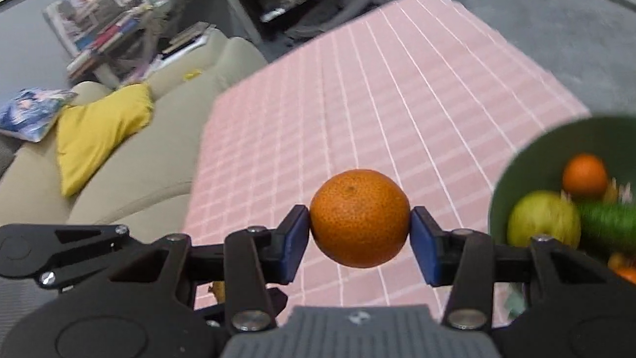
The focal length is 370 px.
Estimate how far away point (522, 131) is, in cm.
41.8
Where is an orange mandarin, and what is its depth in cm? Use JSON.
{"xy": [360, 225], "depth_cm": 12.4}
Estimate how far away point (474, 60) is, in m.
0.580
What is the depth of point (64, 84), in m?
1.445
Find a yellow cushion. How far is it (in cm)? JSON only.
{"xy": [98, 130], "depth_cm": 106.2}
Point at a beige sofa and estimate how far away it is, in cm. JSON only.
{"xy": [135, 179], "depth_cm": 81.8}
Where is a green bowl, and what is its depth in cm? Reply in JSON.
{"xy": [522, 169], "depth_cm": 29.2}
